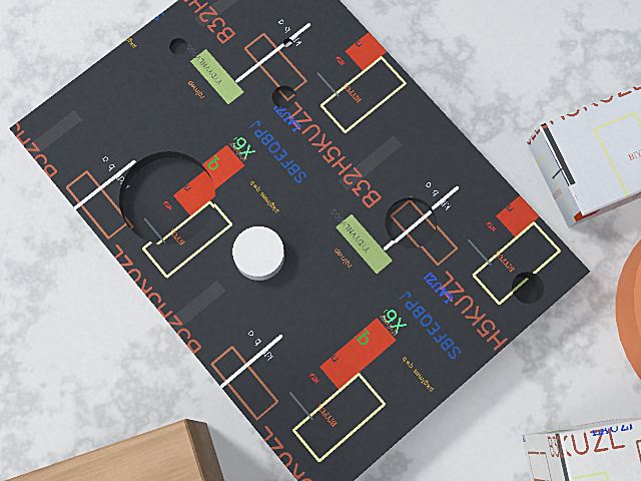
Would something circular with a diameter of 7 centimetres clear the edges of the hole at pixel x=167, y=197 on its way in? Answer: no
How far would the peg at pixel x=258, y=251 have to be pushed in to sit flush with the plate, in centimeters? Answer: 1
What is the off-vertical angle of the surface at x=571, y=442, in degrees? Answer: 90
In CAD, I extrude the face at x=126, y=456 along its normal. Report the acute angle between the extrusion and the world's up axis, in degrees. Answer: 0
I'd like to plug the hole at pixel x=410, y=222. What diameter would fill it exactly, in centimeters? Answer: 2
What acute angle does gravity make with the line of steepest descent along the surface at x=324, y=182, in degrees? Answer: 90
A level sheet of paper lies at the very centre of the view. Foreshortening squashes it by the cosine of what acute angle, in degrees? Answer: 12
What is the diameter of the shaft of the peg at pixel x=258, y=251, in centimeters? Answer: 2
